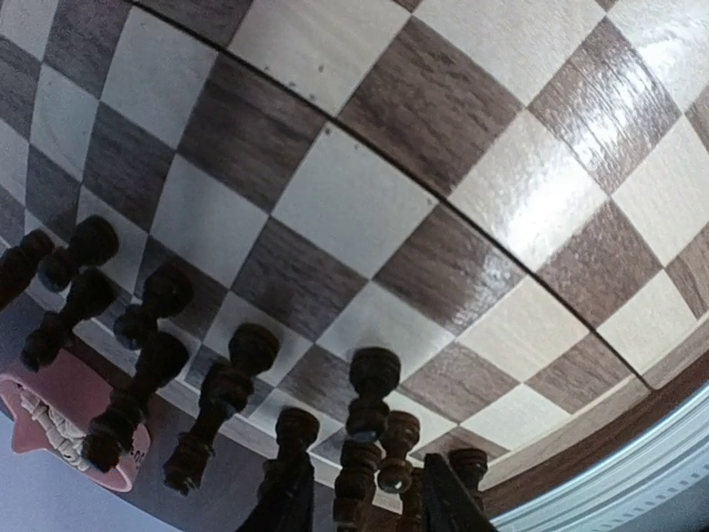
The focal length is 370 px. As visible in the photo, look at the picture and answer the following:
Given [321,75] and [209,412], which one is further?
[209,412]

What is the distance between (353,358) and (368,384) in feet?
0.037

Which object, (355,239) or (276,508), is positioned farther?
(355,239)

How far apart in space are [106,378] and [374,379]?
0.193m

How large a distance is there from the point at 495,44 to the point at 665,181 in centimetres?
5.4

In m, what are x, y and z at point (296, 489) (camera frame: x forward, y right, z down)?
(0.073, -0.015, 0.047)

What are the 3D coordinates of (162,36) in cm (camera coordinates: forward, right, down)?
(6.8, -4.9, -5.8)

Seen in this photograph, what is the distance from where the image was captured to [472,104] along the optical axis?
2.77 inches

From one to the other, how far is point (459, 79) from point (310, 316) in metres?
0.074

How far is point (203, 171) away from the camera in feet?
0.284

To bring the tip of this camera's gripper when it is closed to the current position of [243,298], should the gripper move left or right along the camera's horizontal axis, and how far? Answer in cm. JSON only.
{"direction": "left", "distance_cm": 3.7}

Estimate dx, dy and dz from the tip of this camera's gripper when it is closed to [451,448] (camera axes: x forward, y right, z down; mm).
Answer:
(41, 33, 15)

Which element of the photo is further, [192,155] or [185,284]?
[185,284]

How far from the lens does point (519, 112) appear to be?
70mm

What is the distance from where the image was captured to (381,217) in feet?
0.286

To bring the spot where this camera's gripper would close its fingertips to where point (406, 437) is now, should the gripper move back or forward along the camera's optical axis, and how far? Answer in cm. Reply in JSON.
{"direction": "forward", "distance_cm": 2.6}

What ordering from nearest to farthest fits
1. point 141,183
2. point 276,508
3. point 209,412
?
point 276,508 → point 141,183 → point 209,412

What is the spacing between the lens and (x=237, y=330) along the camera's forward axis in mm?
113

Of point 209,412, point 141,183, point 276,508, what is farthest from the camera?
point 209,412

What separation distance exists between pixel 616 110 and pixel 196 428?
0.484ft

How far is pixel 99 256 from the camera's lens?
3.87 inches

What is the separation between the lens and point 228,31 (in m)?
0.067

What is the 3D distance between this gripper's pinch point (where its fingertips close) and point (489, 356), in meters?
0.048

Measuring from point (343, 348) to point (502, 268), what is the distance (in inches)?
2.06

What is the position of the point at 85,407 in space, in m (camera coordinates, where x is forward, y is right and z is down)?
(0.174, -0.170, 0.079)

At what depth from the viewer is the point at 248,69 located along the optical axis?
7.2cm

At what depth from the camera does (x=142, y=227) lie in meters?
0.099
